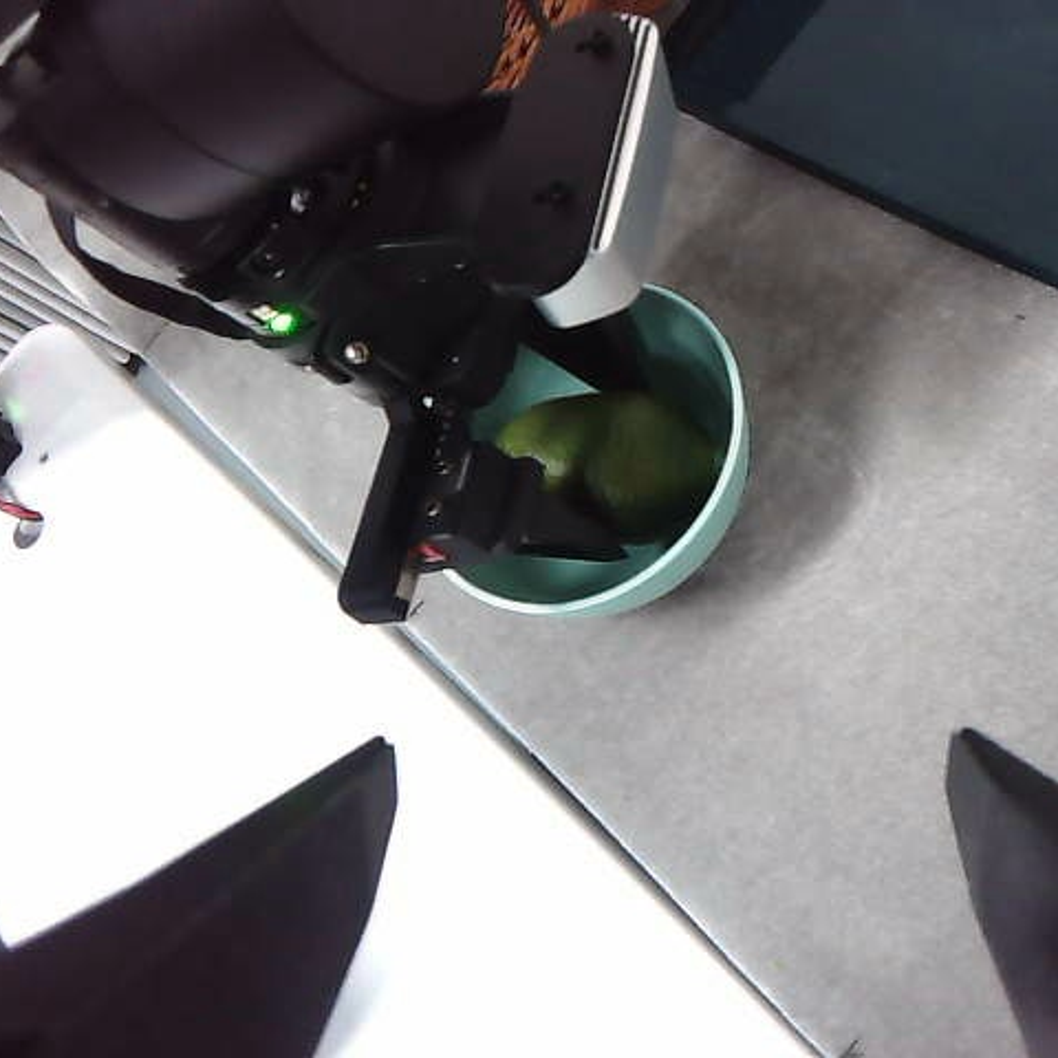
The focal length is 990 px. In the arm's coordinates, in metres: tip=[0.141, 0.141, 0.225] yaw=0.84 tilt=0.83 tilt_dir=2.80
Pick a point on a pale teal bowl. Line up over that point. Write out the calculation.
Pale teal bowl: pixel (704, 519)
Going straight down, the gripper lands at: (925, 865)
Gap right in the picture: about -0.046 m
Gap up in the picture: about 0.092 m
Picture right, in the arm's axes = (cos(yaw), sin(yaw)) = (cos(0.84), sin(0.84)) = (0.667, 0.745)
Picture up, in the arm's axes = (-sin(yaw), cos(yaw)) = (-0.745, 0.667)
Move = gap right * picture right + gap up * picture up = -0.046 * (0.667, 0.745) + 0.092 * (-0.745, 0.667) = (-0.099, 0.027) m
Goal = tip + move = (0.141, 0.141) + (-0.099, 0.027) = (0.042, 0.168) m
Length of the move = sqrt((-0.099)^2 + 0.027^2) = 0.103 m
Already lined up (within 0.02 m)? 0.103 >= 0.02, so no
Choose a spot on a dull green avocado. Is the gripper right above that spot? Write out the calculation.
Dull green avocado: pixel (613, 452)
Going straight down, the gripper lands at: (925, 865)
Gap right in the picture: about -0.076 m
Gap up in the picture: about 0.120 m
Picture right, in the arm's axes = (cos(yaw), sin(yaw)) = (cos(0.84), sin(0.84)) = (0.667, 0.745)
Picture up, in the arm's axes = (-sin(yaw), cos(yaw)) = (-0.745, 0.667)
Move = gap right * picture right + gap up * picture up = -0.076 * (0.667, 0.745) + 0.120 * (-0.745, 0.667) = (-0.140, 0.023) m
Goal = tip + move = (0.141, 0.141) + (-0.140, 0.023) = (0.001, 0.164) m
Length of the move = sqrt((-0.140)^2 + 0.023^2) = 0.142 m
Lined up (within 0.02 m)? 0.142 >= 0.02, so no
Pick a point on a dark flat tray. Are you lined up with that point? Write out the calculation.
Dark flat tray: pixel (1008, 133)
Going straight down, the gripper lands at: (925, 865)
Gap right in the picture: about 0.051 m
Gap up in the picture: about 0.253 m
Picture right, in the arm's axes = (cos(yaw), sin(yaw)) = (cos(0.84), sin(0.84)) = (0.667, 0.745)
Picture up, in the arm's axes = (-sin(yaw), cos(yaw)) = (-0.745, 0.667)
Move = gap right * picture right + gap up * picture up = 0.051 * (0.667, 0.745) + 0.253 * (-0.745, 0.667) = (-0.154, 0.207) m
Goal = tip + move = (0.141, 0.141) + (-0.154, 0.207) = (-0.013, 0.348) m
Length of the move = sqrt((-0.154)^2 + 0.207^2) = 0.258 m
Lined up (within 0.02 m)? 0.258 >= 0.02, so no
